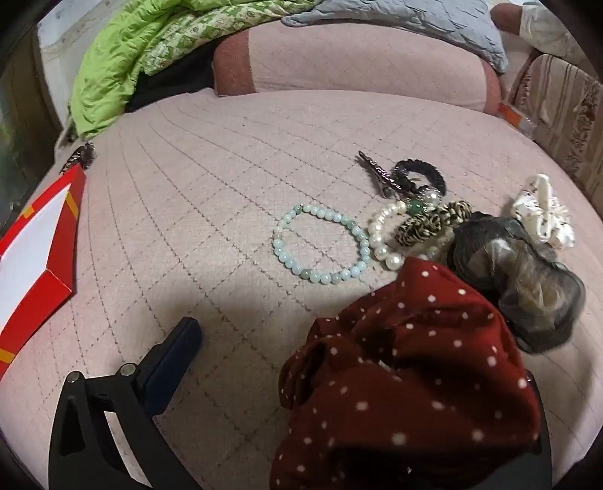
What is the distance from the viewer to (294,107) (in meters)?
0.302

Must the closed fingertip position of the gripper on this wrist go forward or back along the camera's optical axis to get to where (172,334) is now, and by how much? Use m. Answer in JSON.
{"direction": "back", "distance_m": 0.045}

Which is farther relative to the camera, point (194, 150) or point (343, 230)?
point (194, 150)

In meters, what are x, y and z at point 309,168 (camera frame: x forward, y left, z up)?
(0.196, -0.009, 0.074)

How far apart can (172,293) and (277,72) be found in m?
0.496

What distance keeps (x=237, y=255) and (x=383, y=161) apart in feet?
0.539

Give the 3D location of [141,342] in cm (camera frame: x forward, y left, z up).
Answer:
(10.3, 9.1, -5.2)

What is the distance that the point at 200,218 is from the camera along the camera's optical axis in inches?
6.40

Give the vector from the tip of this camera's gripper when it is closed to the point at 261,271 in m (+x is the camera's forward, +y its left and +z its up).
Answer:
(0.003, 0.022, 0.023)

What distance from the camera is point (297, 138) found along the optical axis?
0.233 meters

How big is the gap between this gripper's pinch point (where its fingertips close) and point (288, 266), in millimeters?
27

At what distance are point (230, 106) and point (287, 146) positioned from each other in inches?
8.48

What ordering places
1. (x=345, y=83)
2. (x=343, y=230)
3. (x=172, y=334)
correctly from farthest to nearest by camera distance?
(x=345, y=83)
(x=343, y=230)
(x=172, y=334)

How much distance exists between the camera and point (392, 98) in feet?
1.189

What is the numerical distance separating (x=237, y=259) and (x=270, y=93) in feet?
1.283

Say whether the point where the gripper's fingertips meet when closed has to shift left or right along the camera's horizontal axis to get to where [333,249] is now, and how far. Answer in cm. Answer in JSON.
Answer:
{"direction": "right", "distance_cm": 2.1}

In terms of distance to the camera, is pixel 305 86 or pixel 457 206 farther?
pixel 305 86

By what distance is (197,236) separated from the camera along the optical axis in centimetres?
15.2

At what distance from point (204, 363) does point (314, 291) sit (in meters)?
0.070

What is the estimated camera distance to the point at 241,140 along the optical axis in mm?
238

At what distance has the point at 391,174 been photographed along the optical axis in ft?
0.614

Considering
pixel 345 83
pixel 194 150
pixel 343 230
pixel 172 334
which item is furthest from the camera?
pixel 345 83

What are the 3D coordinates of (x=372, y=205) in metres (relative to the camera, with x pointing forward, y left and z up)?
(0.166, -0.055, 0.035)

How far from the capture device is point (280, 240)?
14.5 cm

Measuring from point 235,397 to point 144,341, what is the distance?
6.3 centimetres

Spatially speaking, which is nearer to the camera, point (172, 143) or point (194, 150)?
point (194, 150)

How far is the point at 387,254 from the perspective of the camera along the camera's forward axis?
0.134 metres
